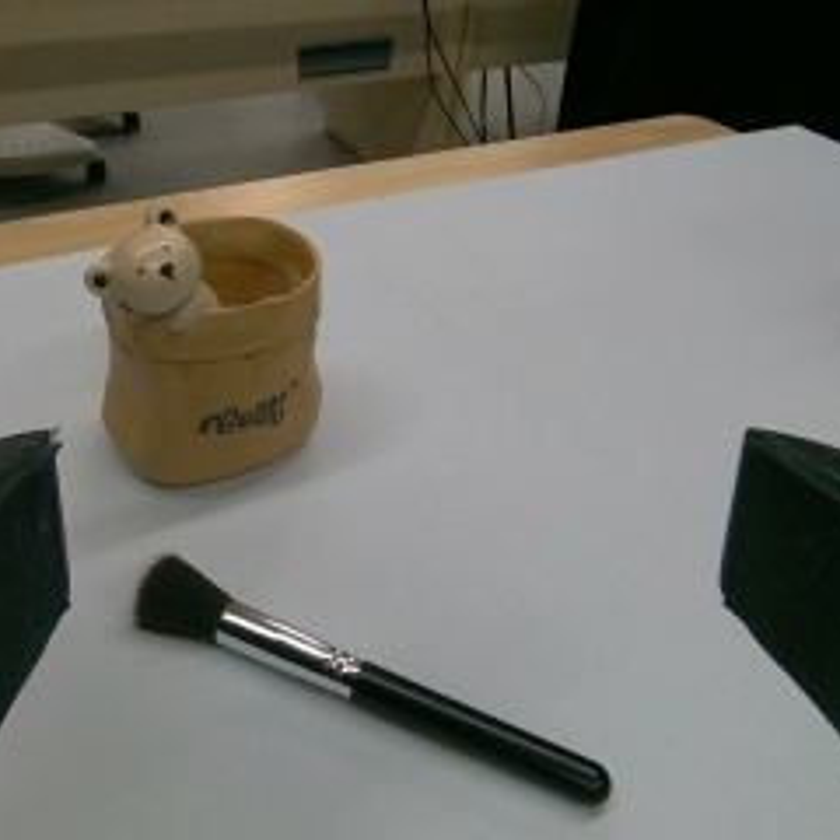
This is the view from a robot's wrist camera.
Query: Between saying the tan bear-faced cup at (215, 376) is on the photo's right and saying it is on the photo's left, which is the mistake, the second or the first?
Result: The first
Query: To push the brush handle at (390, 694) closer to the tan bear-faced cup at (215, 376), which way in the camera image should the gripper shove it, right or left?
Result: Left
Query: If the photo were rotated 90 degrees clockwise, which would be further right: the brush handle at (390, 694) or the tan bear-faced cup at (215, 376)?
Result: The tan bear-faced cup
